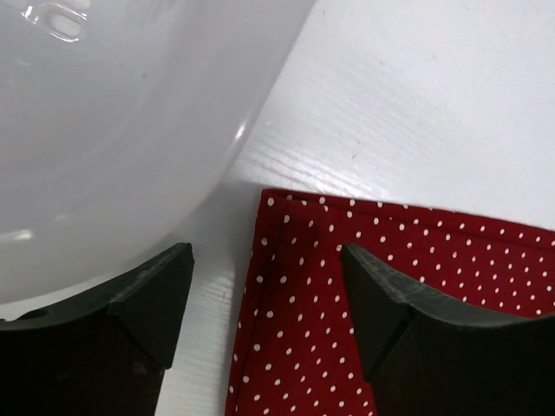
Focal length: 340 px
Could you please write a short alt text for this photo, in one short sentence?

A dark red cloth with white dots lies on a pale surface beside a whitish plastic container, with black gripper fingers in front.

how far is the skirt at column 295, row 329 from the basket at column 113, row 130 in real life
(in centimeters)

12.0cm.

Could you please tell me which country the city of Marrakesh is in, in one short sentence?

Marrakesh is in Morocco.

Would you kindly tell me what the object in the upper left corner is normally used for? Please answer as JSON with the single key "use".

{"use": "holding or storing things"}

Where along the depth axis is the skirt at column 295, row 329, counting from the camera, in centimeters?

16.6cm.

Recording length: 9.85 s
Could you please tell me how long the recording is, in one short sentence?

The recording is 9.85 s long.

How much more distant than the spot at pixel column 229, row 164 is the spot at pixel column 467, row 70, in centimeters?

2.7cm.

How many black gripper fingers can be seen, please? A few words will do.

Two gripper fingers

